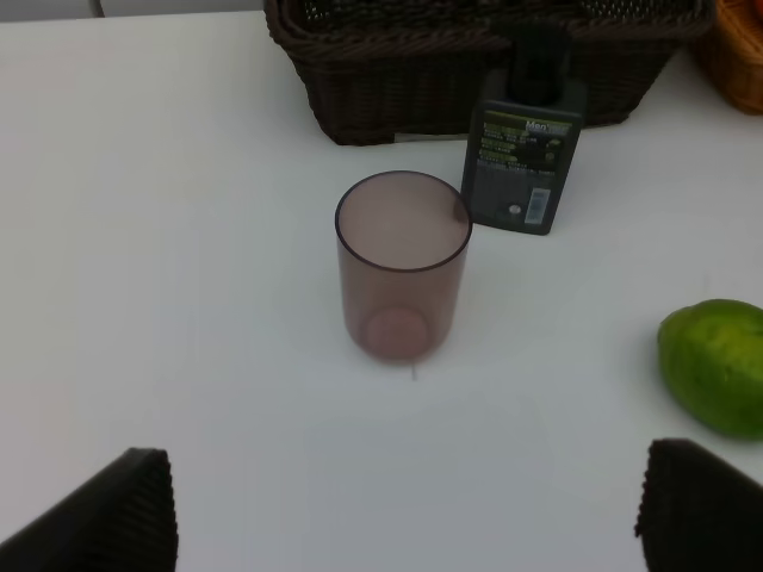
How far off is the dark green pump bottle at column 525, row 143 from the hand's fingertips?
Options: 20.7 inches | 13.0 inches
13.0 inches

